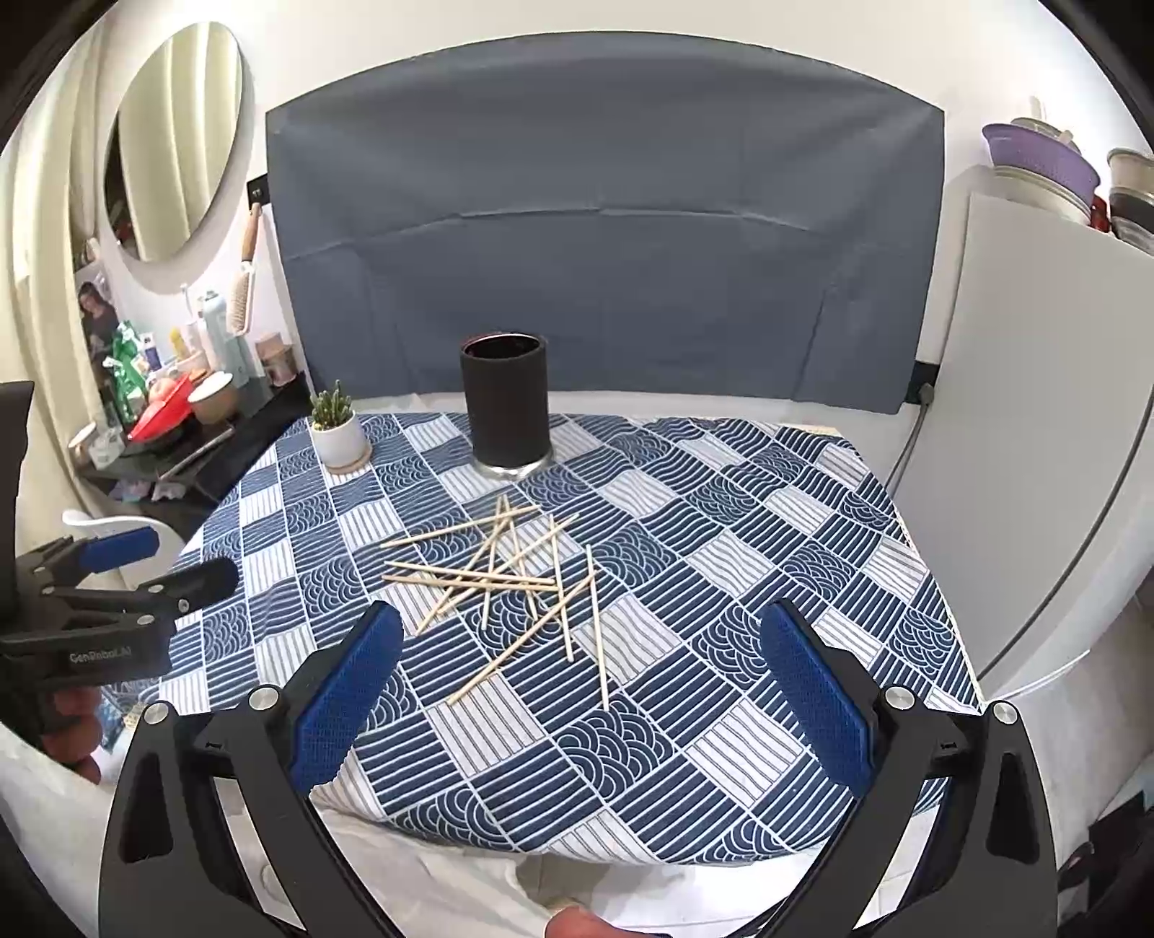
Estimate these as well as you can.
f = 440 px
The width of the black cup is 10.1 centimetres.
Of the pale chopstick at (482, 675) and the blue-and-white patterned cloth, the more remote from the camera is the blue-and-white patterned cloth.
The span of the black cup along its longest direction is 18.8 centimetres.
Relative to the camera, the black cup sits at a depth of 49.0 centimetres.
